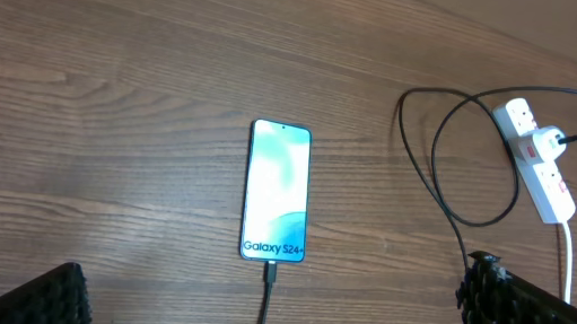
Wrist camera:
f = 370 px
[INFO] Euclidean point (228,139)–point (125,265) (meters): 0.169
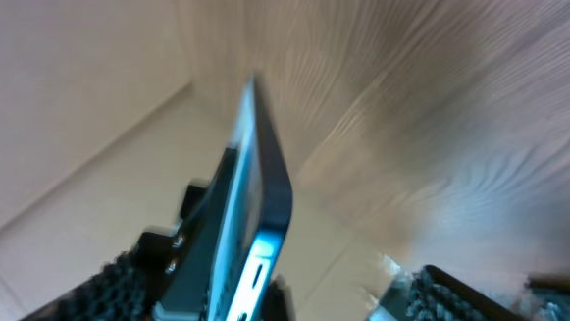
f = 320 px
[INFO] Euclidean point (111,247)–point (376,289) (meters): 0.710
